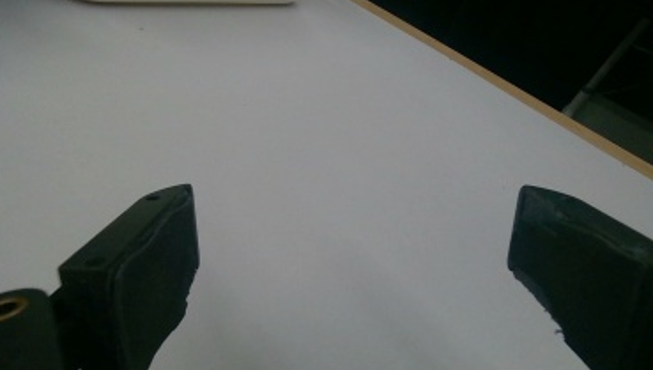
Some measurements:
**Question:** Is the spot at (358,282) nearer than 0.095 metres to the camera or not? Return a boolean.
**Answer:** False

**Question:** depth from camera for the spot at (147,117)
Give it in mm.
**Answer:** ~221 millimetres.

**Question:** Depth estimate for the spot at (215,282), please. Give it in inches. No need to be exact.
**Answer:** ~6 inches.

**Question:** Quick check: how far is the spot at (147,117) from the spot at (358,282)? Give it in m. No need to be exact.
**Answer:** ~0.15 metres.

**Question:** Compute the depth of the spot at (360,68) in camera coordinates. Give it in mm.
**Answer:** ~350 millimetres.

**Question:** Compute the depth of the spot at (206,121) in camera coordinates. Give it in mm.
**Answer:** ~233 millimetres.

